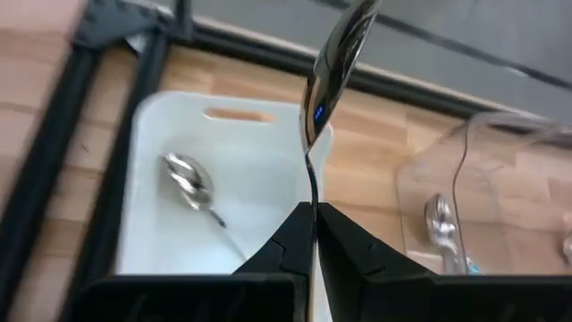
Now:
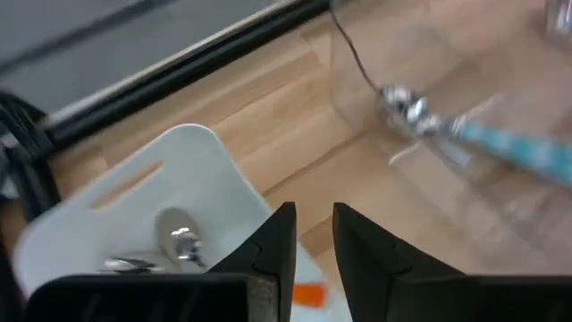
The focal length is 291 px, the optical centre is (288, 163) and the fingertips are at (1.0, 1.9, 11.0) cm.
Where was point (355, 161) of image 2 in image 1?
[382, 228]
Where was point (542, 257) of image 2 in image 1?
out of view
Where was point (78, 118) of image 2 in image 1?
[222, 37]
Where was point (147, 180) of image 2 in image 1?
[249, 123]
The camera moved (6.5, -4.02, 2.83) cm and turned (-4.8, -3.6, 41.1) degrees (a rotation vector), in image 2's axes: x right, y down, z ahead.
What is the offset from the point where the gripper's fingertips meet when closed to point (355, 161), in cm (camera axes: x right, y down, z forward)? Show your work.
In image 1: (382, 228)
Lens distortion: small
Corrected for the turn = (382, 228) rotated by (4.8, 3.6, -41.1) degrees = (412, 121)
Parallax in x = 412 − 355 = 57 px
Pixels from centre = 412 − 288 = 124 px
Depth = (focal length × move right − pixels from centre × move ahead) / parallax = (291 × 6.5 − 124 × 2.83) / 57 = (1891.5 − 350.92) / 57 = 1540.58 / 57 = 27.0 cm
Right of the camera = (x − centre x) × depth / focal length = (355 − 288) × 27.0 / 291 = 6.2 cm
Down from the camera = (y − centre y) × depth / focal length = (161 − 163) × 27.0 / 291 = -0.2 cm
Offset = (right, down, depth) − fingertips = (6.2, -0.2, 27.0) − (1.0, 1.9, 11.0) = (5.2, -2.1, 16.0) cm
Is that point where the fingertips would close? no
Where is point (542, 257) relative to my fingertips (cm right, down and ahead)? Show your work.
In image 1: out of view, so can't triangulate
Estimated depth ≈ 24.2 cm
Right of the camera ≈ 21.4 cm
Down from the camera ≈ 7.9 cm
Offset = (right, down, depth) − fingertips = (21.4, 7.9, 24.2) − (1.0, 1.9, 11.0) = (20.4, 6.0, 13.2) cm
Is that point where the fingertips would close? no
